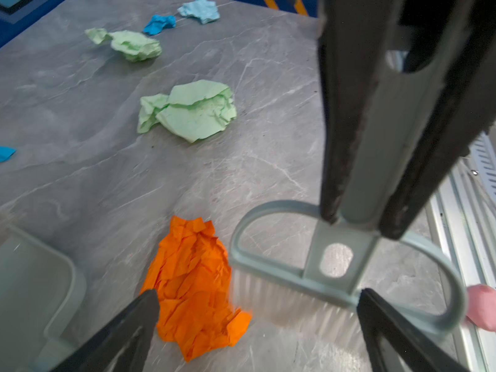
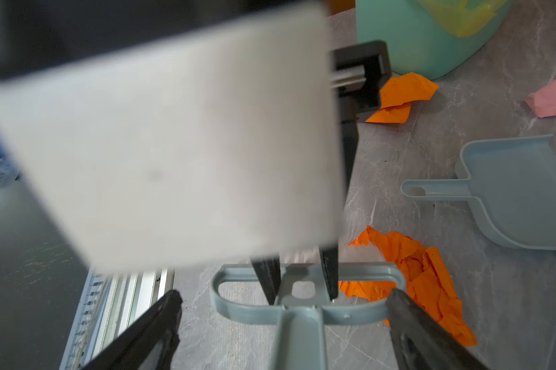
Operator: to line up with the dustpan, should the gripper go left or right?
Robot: Right.
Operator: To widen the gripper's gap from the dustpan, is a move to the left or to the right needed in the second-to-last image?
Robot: Right.
